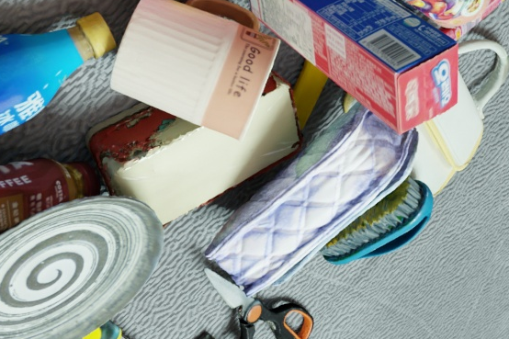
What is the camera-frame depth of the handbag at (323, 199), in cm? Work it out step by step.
Opposite edges: (237, 285), (414, 130)
True span across the line of sight ≈ 20.7 cm
Span in pixels = √((414 − 237)² + (285 − 130)²) = 235 px
Focal length ≈ 840 px
Depth = focal length × true span / span in pixels = 840 × 20.7 / 235 = 74.0 cm
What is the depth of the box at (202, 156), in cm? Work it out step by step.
Opposite edges: (104, 184), (291, 94)
True span across the line of sight ≈ 17.2 cm
Span in pixels = √((291 − 104)² + (184 − 94)²) = 208 px
Depth = focal length × true span / span in pixels = 840 × 17.2 / 208 = 69.5 cm
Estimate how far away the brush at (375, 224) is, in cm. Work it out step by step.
Opposite edges: (332, 263), (428, 187)
True span across the line of sight ≈ 12.3 cm
Span in pixels = √((428 − 332)² + (263 − 187)²) = 122 px
Depth = focal length × true span / span in pixels = 840 × 12.3 / 122 = 84.7 cm
